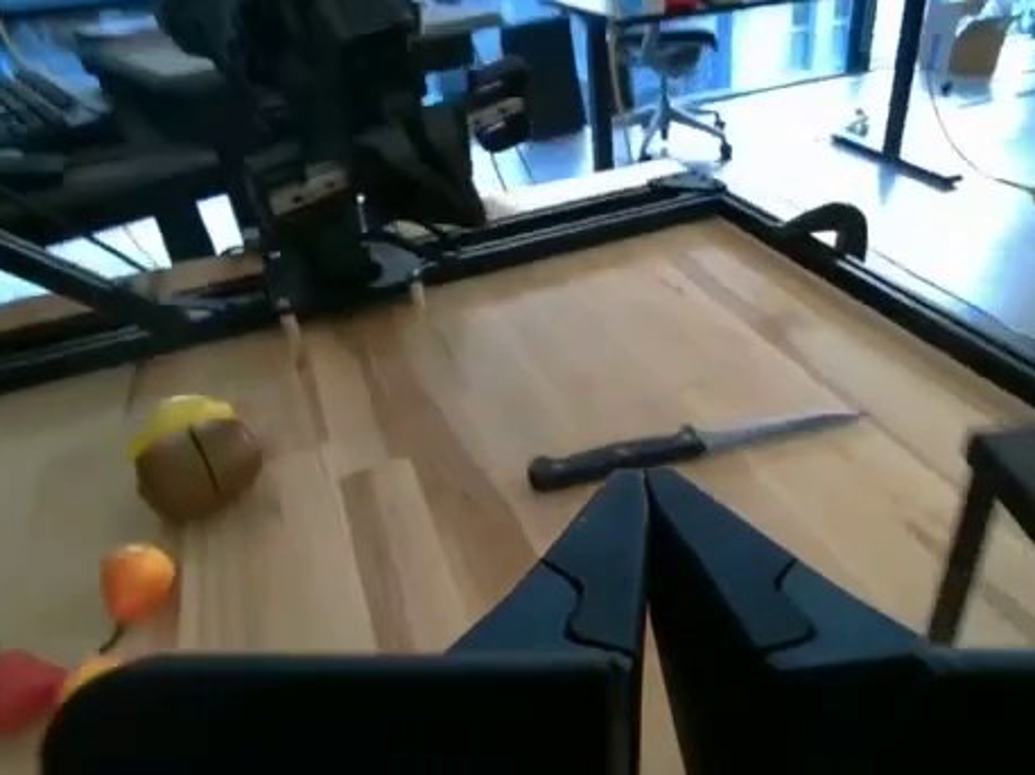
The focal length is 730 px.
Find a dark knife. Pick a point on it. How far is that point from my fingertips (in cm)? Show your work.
Where the fingertips would meet: pixel (655, 493), depth ≈ 10.9 cm
Dark knife: pixel (667, 448), depth ≈ 43.5 cm
Forward = object depth - fingertip depth = 43.5 - 10.9 = 32.6 cm
Right of the fingertips ≈ 3.9 cm
Down from the fingertips ≈ 2.9 cm
Distance = sqrt(forward^2 + right^2 + down^2) = sqrt(32.6^2 + 3.9^2 + 2.9^2) = 33.0 cm
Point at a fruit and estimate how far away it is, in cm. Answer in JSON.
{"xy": [195, 446], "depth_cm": 41.3}
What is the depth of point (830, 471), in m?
0.422
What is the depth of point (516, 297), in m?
0.629
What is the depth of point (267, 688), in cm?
3.4
